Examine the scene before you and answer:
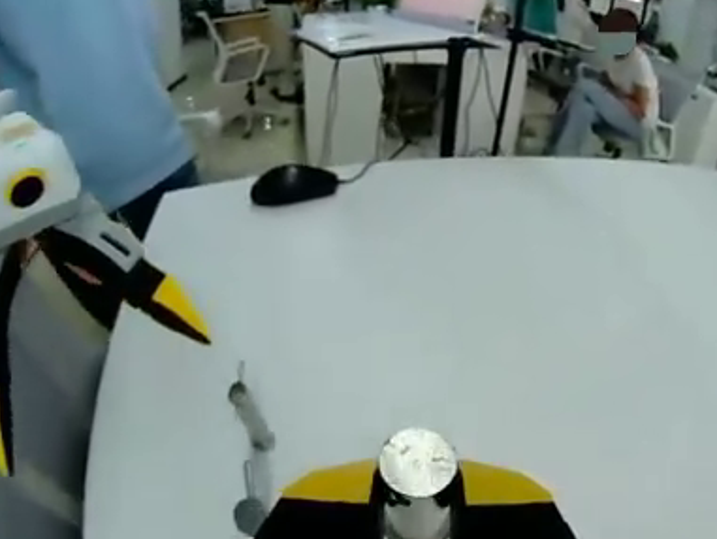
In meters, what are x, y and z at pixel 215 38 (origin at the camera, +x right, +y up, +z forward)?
(-1.029, 1.579, 2.286)

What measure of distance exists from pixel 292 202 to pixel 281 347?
220 mm

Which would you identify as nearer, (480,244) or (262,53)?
(480,244)

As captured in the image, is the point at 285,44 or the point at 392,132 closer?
the point at 392,132

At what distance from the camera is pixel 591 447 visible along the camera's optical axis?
0.227 metres

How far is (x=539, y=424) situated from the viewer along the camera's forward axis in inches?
9.73

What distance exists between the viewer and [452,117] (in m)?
0.839

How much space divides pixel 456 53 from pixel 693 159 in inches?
106.31

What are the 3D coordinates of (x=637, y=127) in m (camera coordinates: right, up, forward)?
(1.357, 0.738, 1.534)

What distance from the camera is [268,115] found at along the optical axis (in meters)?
2.876

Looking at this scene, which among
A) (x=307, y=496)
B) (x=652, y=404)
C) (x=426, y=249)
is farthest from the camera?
(x=426, y=249)

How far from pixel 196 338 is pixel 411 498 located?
18.9 centimetres

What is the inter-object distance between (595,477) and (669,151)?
2.298 m

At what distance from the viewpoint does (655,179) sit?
564 mm

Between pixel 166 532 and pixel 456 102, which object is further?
pixel 456 102

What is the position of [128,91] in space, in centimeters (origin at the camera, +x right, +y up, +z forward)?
(-35.8, 27.0, 49.0)

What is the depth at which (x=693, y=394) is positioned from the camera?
0.243m

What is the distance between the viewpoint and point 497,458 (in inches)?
9.04

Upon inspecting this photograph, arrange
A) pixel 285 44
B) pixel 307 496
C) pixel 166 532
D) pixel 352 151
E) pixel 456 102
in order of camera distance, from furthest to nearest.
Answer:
1. pixel 285 44
2. pixel 352 151
3. pixel 456 102
4. pixel 166 532
5. pixel 307 496

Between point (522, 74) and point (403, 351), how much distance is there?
1965 mm

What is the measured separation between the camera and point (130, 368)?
29.5cm

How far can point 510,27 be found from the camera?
143.0 cm

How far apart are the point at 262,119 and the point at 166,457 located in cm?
297.0
